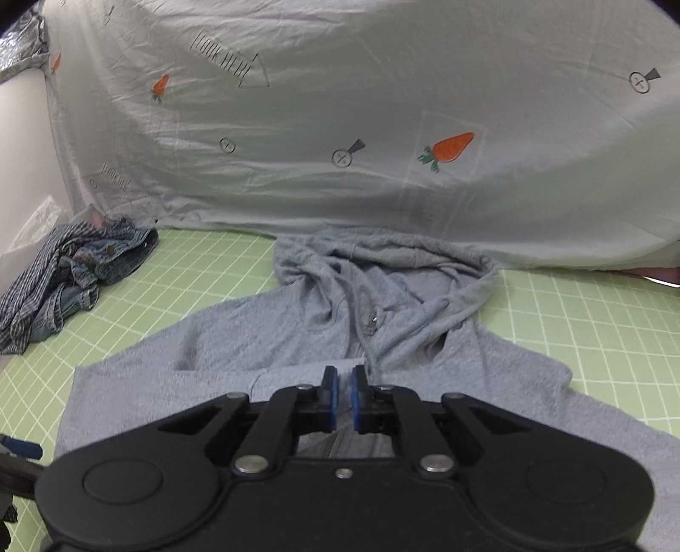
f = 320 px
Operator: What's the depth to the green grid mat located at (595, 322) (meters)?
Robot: The camera is 0.298 m from the green grid mat located at (595, 322).
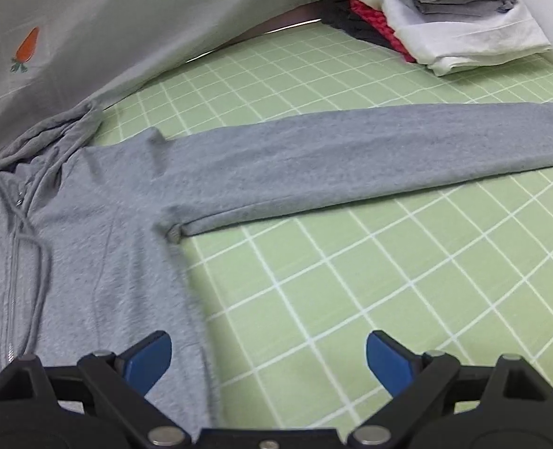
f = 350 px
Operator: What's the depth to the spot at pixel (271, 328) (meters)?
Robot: The camera is 0.213 m from the spot at pixel (271, 328).
